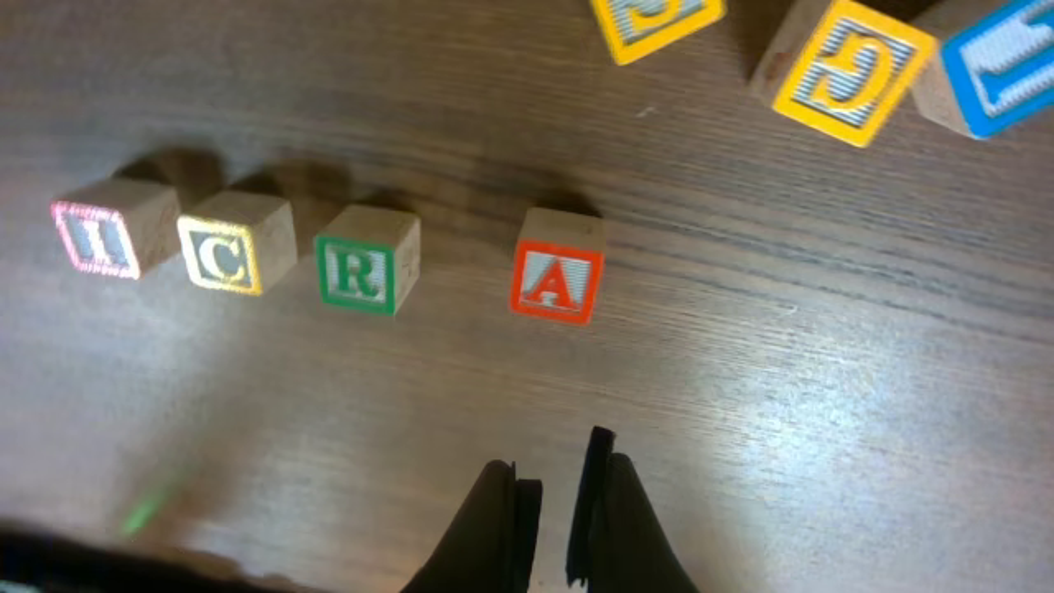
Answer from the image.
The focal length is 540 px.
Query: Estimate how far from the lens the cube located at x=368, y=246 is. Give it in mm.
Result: 192 millimeters
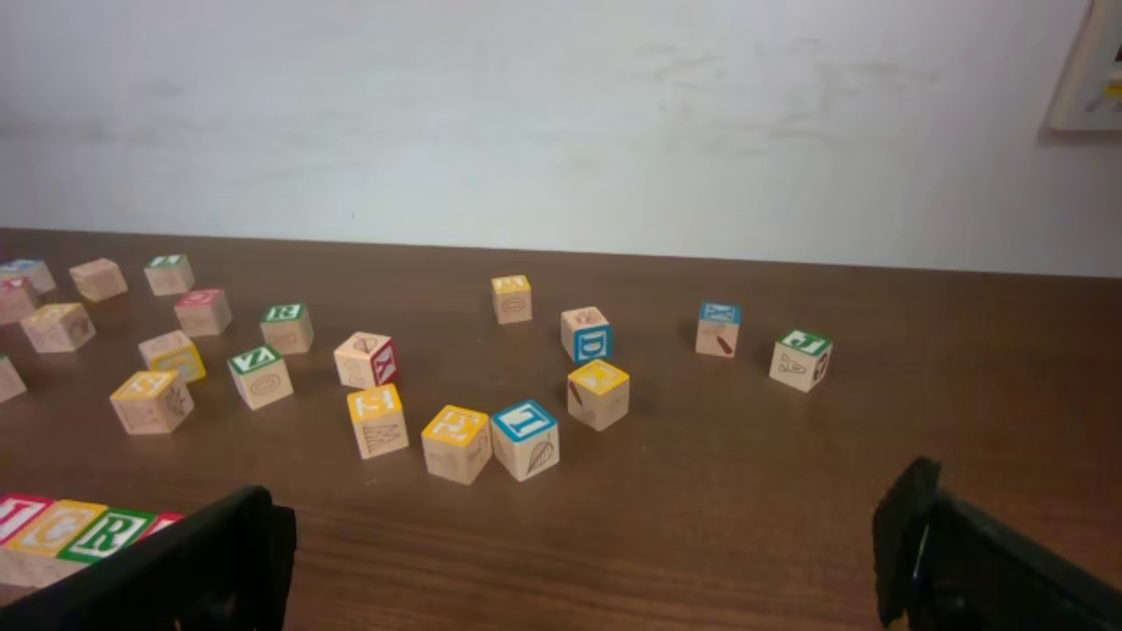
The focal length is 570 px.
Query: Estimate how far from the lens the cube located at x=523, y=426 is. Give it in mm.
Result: 333 millimeters
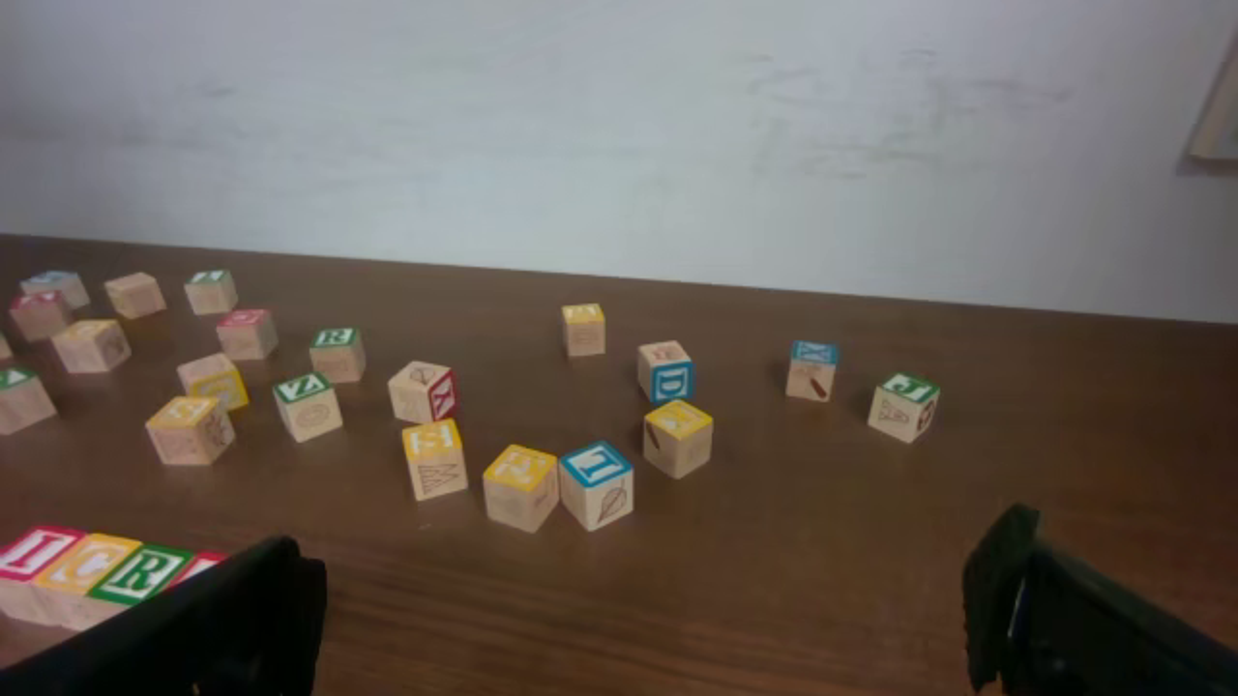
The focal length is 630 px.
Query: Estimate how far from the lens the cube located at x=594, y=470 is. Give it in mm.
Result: 334 millimeters
